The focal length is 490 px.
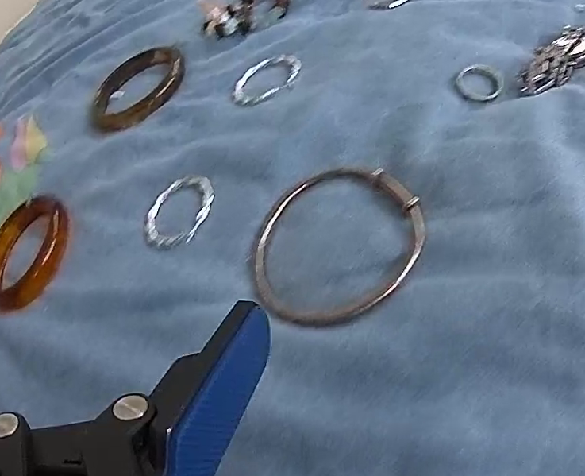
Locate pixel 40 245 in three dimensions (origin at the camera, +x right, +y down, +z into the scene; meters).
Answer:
(-0.154, 0.009, 0.269)

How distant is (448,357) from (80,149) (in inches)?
10.55

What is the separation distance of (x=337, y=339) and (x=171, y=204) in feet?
0.387

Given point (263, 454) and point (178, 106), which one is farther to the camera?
point (178, 106)

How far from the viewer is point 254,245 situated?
203mm

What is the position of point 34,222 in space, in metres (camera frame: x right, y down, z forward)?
(-0.170, -0.004, 0.286)

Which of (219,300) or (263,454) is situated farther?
(219,300)

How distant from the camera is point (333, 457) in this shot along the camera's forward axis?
0.467 feet

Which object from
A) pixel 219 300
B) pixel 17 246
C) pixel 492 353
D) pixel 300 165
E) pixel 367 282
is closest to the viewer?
pixel 492 353

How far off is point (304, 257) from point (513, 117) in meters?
0.102

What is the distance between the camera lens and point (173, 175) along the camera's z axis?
252 mm

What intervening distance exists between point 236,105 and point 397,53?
9.2cm

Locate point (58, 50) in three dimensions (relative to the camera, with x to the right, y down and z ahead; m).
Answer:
(-0.251, -0.173, 0.433)

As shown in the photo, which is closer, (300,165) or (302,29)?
(300,165)

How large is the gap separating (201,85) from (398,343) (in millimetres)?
208

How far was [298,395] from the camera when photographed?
0.158 meters

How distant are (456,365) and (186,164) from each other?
0.171m

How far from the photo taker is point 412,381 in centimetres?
14.5

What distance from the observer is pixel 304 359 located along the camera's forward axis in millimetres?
165

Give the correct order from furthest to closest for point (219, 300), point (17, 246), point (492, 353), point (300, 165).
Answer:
point (17, 246) → point (300, 165) → point (219, 300) → point (492, 353)

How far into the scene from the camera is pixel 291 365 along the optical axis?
6.52 inches

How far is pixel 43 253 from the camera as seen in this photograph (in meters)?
0.256

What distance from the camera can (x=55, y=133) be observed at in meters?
0.335
